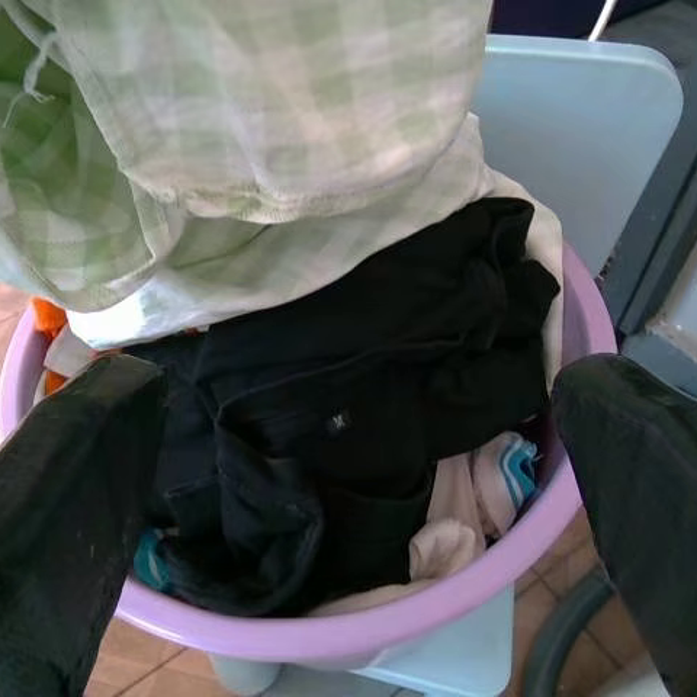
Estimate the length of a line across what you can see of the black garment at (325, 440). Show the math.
Real span: about 21.1 cm
Endpoints: (156, 512), (540, 349)
Apparent span = sqrt((540 - 156)^2 + (512 - 349)^2) = 417 px
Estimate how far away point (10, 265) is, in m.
0.187
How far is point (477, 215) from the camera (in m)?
0.294
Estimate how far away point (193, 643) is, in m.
0.232
